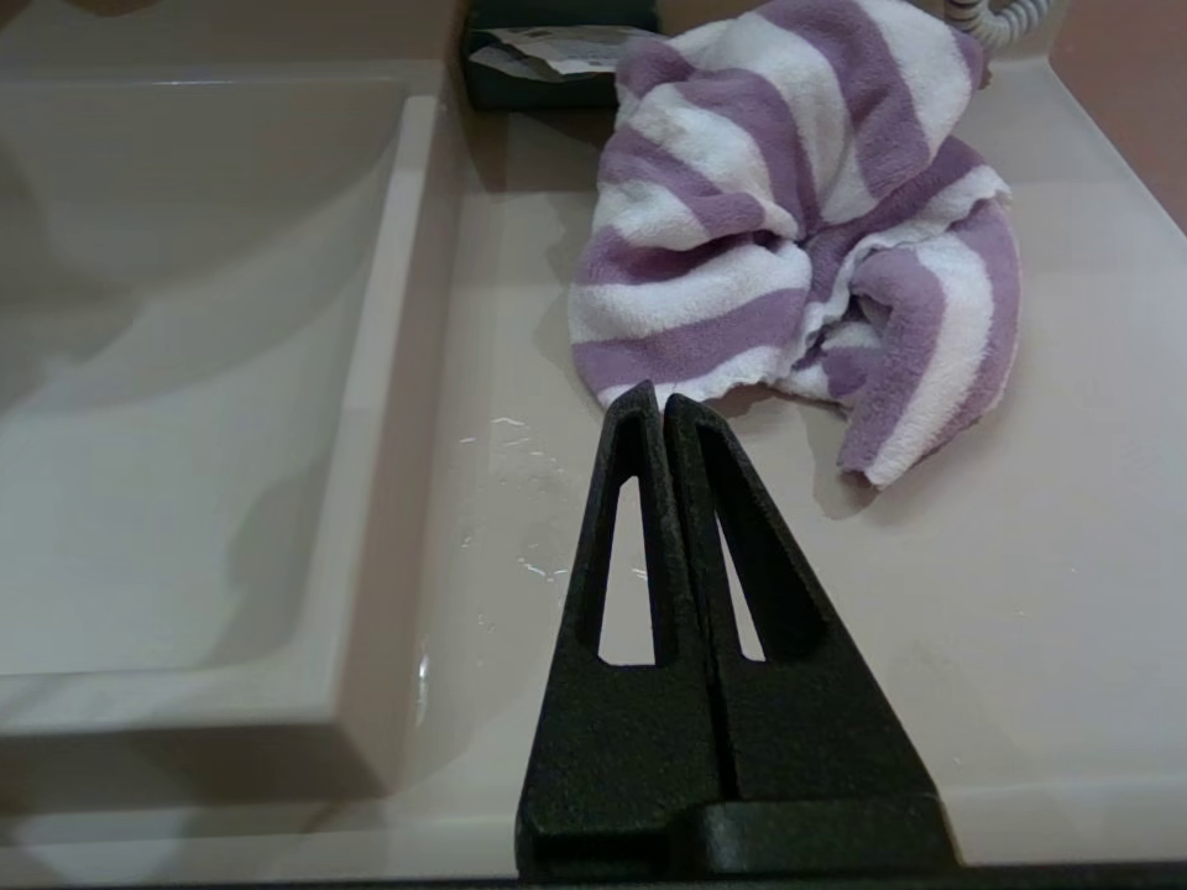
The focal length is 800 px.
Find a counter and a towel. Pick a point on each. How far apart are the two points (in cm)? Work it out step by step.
Counter: pixel (1054, 595), depth ≈ 26.4 cm
Towel: pixel (791, 249), depth ≈ 31.1 cm
Offset across the image ≈ 14.9 cm
Depth offset = 31.1 − 26.4 = 4.7 cm
Distance = √(offset across the image² + depth offset²) = √(14.9² + 4.7²) = 15.6 cm
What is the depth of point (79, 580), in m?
0.322
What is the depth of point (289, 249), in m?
0.409
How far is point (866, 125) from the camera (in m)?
0.302
